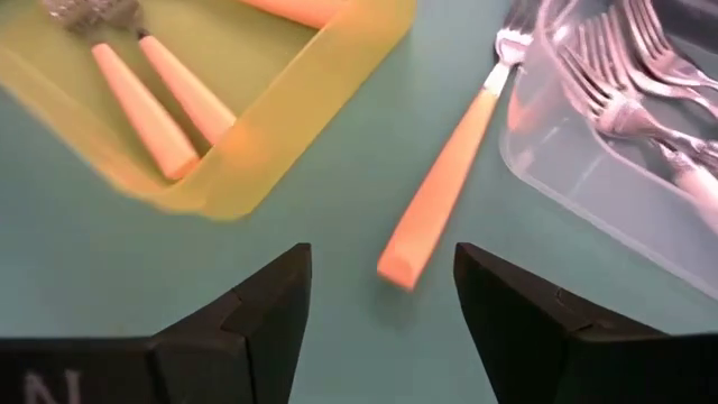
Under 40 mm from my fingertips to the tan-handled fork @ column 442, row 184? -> no
